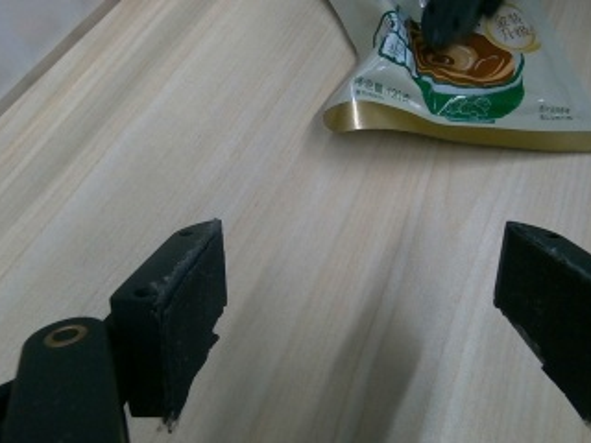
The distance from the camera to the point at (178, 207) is fourteen centimetres.
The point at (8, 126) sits fourteen centimetres from the camera.
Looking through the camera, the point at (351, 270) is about thirteen centimetres away.
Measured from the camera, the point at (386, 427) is twelve centimetres away.
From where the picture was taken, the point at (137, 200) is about fourteen centimetres away.
